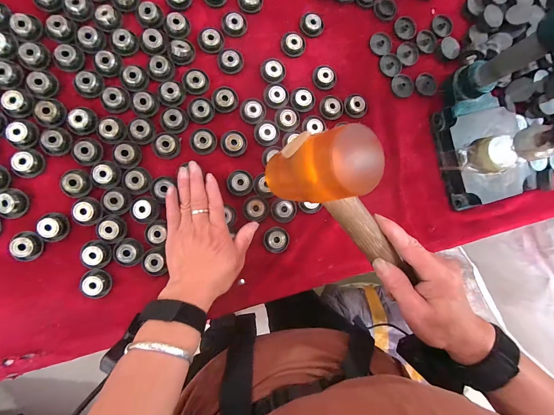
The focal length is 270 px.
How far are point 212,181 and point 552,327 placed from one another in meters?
0.69

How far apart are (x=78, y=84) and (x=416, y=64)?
0.45 meters

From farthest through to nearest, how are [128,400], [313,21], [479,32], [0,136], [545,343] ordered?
1. [545,343]
2. [479,32]
3. [313,21]
4. [0,136]
5. [128,400]

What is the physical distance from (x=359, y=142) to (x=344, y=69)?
243 mm

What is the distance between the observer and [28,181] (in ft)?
1.01

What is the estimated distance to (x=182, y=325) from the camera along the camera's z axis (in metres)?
0.26

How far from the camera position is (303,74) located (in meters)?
0.37

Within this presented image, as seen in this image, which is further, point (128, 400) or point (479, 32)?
point (479, 32)

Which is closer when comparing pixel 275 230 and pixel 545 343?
pixel 275 230

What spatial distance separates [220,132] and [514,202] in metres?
0.44

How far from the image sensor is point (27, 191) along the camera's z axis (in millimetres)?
309

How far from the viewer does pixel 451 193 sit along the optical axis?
15.39 inches

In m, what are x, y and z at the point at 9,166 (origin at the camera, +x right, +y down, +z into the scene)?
(-0.302, -0.046, 0.303)

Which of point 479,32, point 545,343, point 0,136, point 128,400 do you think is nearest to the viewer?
point 128,400

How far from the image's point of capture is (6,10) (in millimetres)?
306

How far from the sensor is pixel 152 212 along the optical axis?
32.6cm

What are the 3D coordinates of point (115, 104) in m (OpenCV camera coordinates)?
(-0.194, -0.123, 0.323)

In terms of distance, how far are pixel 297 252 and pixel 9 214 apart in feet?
1.11

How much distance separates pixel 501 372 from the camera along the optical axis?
0.748 ft

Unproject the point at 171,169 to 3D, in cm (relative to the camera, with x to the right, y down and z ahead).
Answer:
(-12.9, -4.7, 33.0)

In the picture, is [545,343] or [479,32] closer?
[479,32]

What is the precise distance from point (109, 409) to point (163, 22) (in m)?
0.41

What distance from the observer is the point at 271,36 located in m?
0.36
